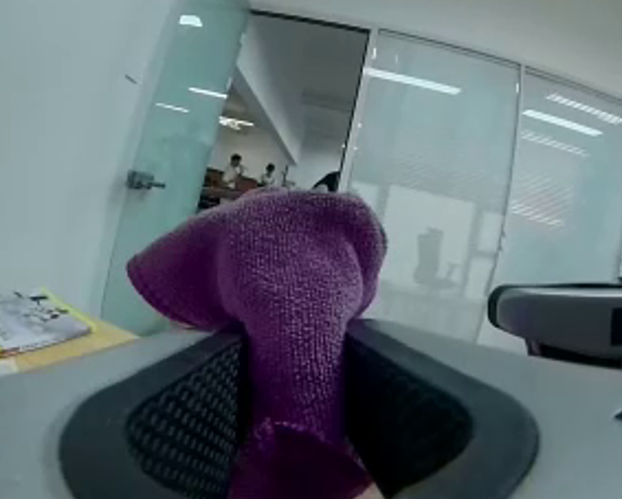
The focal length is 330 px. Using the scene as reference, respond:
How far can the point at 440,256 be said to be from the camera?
85.68 inches

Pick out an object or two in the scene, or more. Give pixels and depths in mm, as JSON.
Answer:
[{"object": "cloth", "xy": [271, 282], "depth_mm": 99}]

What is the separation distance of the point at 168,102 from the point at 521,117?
231.3 centimetres

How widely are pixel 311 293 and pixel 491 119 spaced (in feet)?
8.05

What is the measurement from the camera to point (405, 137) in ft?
6.75

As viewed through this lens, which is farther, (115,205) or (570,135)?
(570,135)

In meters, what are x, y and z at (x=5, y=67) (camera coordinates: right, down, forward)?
(-0.825, -0.431, 0.587)

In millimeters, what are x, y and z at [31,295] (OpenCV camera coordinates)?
(-604, 137, 614)

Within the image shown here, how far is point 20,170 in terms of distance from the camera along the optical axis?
785 millimetres

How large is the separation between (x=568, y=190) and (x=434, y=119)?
1165mm

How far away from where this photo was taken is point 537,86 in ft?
6.46

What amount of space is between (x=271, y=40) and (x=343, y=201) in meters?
2.83

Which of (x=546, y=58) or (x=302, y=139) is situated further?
(x=302, y=139)

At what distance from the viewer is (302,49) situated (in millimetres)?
2428

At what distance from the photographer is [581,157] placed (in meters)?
2.05

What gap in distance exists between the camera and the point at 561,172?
2072 mm

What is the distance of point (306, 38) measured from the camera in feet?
7.51

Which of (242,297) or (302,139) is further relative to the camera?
(302,139)
